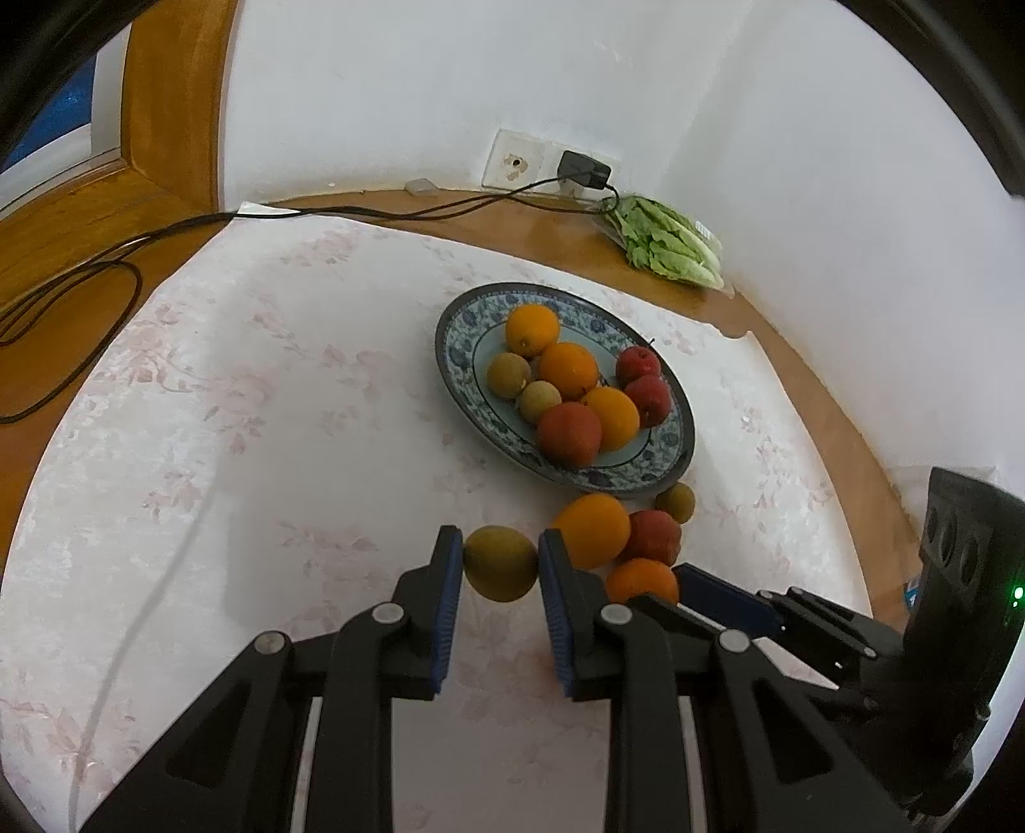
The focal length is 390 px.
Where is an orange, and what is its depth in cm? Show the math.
Position in the image: (617, 412)
Opposite edges: (602, 386), (624, 445)
Apparent size = sqrt((624 - 602)^2 + (445 - 386)^2) = 63 px
Actual size ≈ 3.4 cm
Depth = focal length * actual size / apparent size = 390 * 3.4 / 63 = 21.0 cm
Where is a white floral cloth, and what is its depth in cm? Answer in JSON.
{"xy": [264, 449], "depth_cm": 15.9}
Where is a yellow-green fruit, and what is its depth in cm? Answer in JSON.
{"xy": [500, 559], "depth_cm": 11.8}
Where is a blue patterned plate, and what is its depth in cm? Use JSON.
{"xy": [653, 461], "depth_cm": 22.1}
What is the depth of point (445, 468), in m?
0.185
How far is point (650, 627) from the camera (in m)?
0.073
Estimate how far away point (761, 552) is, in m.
0.218
